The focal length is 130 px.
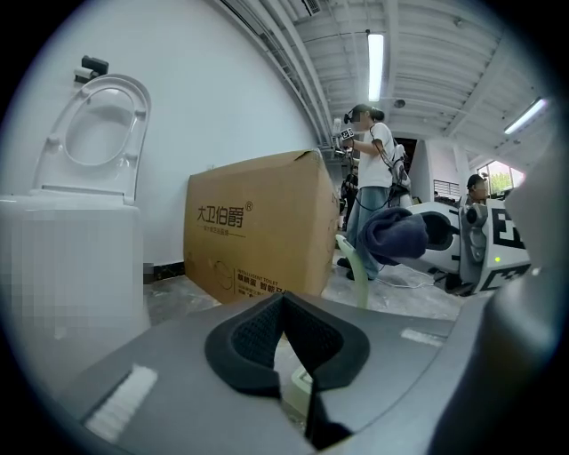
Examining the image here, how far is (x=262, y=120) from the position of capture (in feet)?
4.03

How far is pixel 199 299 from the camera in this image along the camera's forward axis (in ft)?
1.81

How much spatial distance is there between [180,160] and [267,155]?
0.95m

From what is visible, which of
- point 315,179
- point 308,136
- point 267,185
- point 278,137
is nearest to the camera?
point 315,179

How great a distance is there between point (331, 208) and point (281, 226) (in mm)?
209

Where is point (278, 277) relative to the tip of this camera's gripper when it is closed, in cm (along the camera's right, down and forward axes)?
(-2.7, 11.1, 30.8)

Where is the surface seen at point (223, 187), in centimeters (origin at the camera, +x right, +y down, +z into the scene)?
(-25.8, -16.9, 52.6)

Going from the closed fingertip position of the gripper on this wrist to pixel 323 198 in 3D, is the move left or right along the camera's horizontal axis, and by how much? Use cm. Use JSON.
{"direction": "right", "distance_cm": 11.2}

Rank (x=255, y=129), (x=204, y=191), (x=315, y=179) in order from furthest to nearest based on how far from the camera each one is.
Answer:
(x=255, y=129) > (x=204, y=191) > (x=315, y=179)

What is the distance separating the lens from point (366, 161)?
930 mm

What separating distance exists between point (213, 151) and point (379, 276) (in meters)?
1.71

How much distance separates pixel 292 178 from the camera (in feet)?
1.28

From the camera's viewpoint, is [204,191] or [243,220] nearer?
[243,220]

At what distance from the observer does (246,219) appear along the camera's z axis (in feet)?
1.52

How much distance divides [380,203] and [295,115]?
2037 mm

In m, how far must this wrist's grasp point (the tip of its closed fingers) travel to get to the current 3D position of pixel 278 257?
0.31

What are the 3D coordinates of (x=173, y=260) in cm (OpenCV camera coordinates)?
(-69.2, 21.2, 68.6)

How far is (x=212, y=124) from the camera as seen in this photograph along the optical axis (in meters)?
0.76

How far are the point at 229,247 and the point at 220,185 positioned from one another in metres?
0.27

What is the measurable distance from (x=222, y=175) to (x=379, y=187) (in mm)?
1054

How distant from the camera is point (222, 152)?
0.90 meters

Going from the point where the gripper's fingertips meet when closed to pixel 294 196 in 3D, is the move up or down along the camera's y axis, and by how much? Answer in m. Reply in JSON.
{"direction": "up", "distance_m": 0.143}

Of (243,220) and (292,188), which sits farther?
(243,220)

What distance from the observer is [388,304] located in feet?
2.00

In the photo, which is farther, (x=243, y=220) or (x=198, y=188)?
(x=198, y=188)

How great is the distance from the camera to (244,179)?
47.0 centimetres

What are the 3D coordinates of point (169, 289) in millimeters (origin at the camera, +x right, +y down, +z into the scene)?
(-621, 337, 552)
